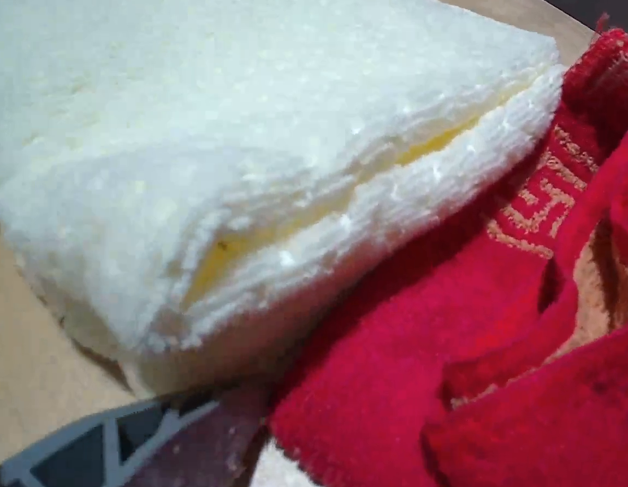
distance camera the cream towel at 203,123
[inches]

4.8 inches

distance camera the spot at pixel 260,249
[inches]

3.8 inches

distance camera the spot at pixel 499,129
[inches]

5.0 inches

